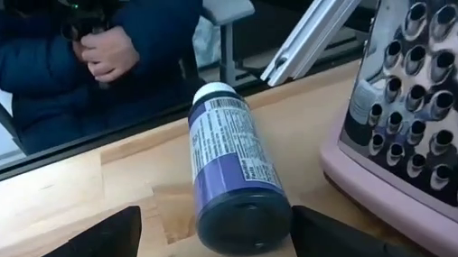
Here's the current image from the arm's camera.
Test item: indicate whether the pink-framed metal grater is located left or right of the gripper. Use a full sentence.
To reach the pink-framed metal grater, the hand has to go right.

fingertips—the purple-labelled bottle distance, in mm? Tell me briefly.
Distance from the fingertips to the purple-labelled bottle: 20 mm.

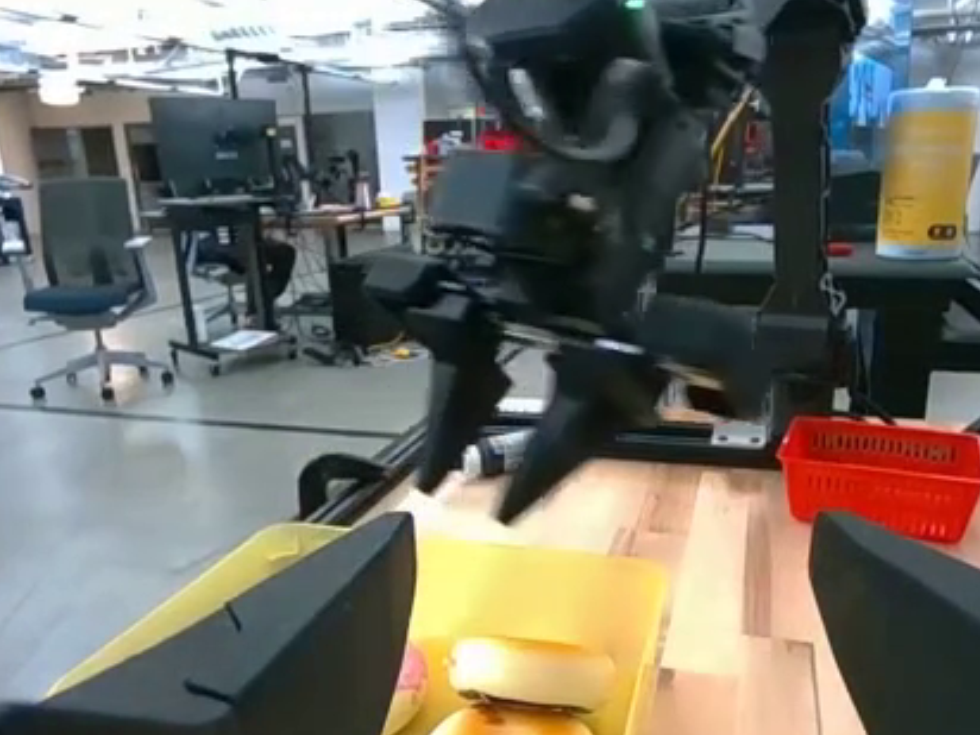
Test item: indicate whether the bin located at column 472, row 593 is located left or right of the gripper. Use a full sentence.
To reach the bin located at column 472, row 593, the hand has to go left.

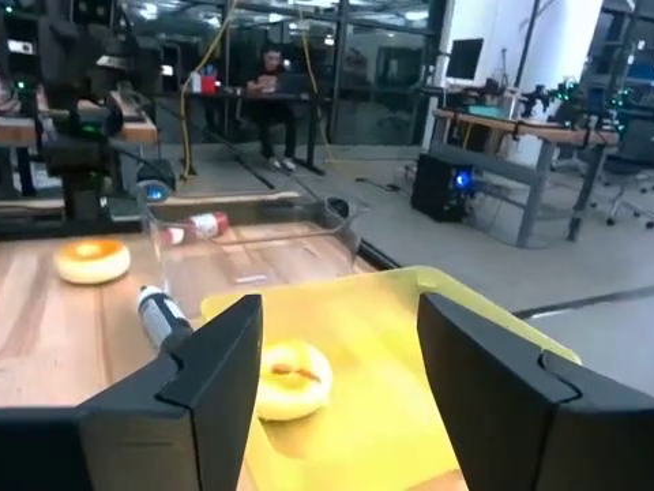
Test item: indicate whether the bin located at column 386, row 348 is located left or right of the gripper. Use a full sentence.
To reach the bin, the hand has to go right.

